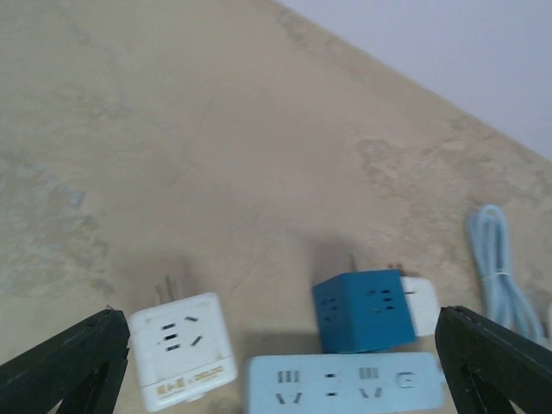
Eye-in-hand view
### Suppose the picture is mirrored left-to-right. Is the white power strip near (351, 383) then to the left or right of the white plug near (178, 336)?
left

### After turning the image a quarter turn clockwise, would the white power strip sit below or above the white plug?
below

